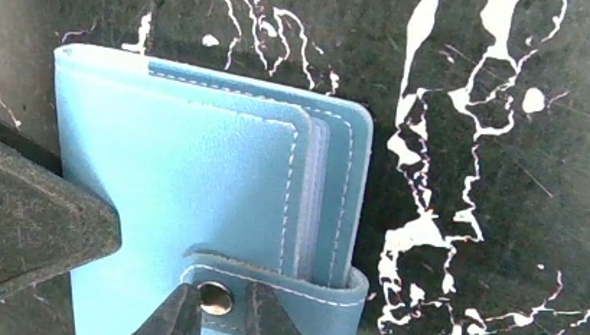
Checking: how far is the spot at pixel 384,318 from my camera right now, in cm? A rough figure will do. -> approx. 16 cm
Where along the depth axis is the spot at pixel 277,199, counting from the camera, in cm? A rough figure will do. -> approx. 14 cm
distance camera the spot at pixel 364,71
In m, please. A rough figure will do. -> approx. 0.14 m
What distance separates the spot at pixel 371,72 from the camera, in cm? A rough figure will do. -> approx. 14 cm
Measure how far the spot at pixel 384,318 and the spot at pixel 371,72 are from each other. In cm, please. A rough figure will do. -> approx. 6 cm
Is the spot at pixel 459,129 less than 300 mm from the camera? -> yes
